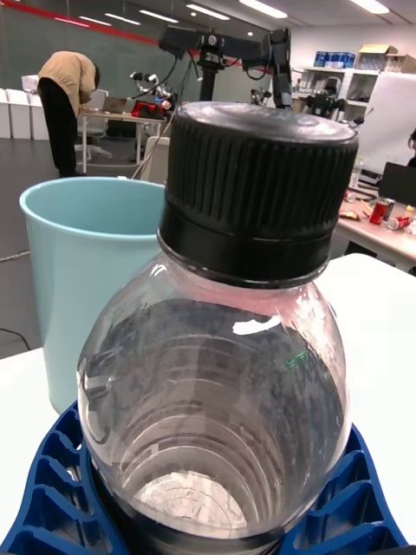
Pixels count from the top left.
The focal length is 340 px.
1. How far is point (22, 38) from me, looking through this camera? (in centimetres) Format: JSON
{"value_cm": 520.4}
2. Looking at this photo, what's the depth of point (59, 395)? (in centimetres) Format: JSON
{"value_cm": 34.5}
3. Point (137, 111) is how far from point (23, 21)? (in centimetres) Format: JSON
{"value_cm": 257.2}
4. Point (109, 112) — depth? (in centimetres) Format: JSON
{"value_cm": 443.7}
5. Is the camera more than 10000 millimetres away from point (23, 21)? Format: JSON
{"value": false}
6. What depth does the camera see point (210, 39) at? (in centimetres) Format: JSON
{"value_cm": 72.7}
